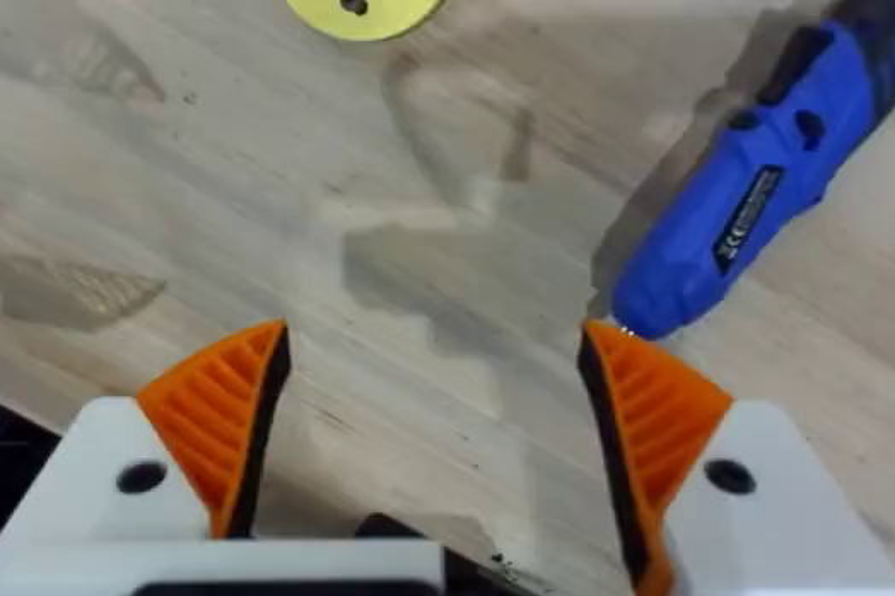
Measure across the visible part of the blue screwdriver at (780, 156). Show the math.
Real size: about 5.0 cm
Edge pixels: (732, 118), (823, 190)
Size in the image = sqrt((823 - 732)^2 + (190 - 118)^2) = 116 px
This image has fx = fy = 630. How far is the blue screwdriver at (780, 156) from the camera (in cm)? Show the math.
Depth = focal length * real size / size in the image = 630 * 5.0 / 116 = 27.2 cm
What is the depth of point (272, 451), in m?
0.40
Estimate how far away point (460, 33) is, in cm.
29.7
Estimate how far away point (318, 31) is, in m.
0.30
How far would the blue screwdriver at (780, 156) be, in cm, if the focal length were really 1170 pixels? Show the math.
Depth = focal length * real size / size in the image = 1170 * 5.0 / 116 = 50.4 cm
